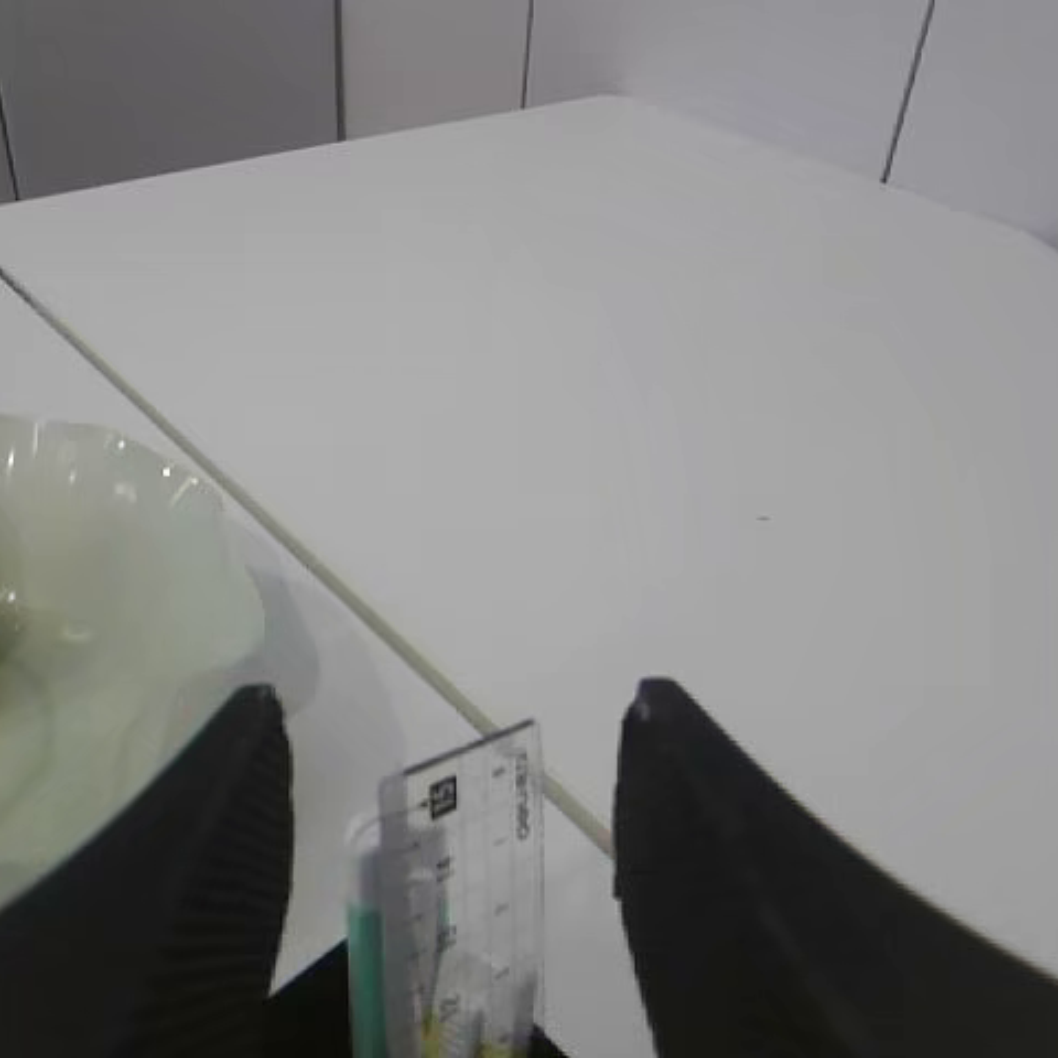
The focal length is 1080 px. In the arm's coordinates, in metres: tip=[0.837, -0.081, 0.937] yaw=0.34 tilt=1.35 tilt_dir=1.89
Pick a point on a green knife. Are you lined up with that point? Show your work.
Green knife: at (373, 951)
Spot straight below the gripper: (419, 953)
Offset right in the image: about -0.007 m
Offset up in the image: about 0.001 m
Image right, in the arm's axes = (cos(yaw), sin(yaw)) = (cos(0.34), sin(0.34)) = (0.943, 0.333)
Image up, in the arm's axes = (-sin(yaw), cos(yaw)) = (-0.333, 0.943)
Move = offset right * image right + offset up * image up = -0.007 * (0.943, 0.333) + 0.001 * (-0.333, 0.943) = (-0.007, -0.001) m
Goal = tip + move = (0.837, -0.081) + (-0.007, -0.001) = (0.830, -0.082) m
Distance to move = sqrt((-0.007)^2 + (-0.001)^2) = 0.007 m
Lined up (within 0.02 m)? 0.007 < 0.02, so yes
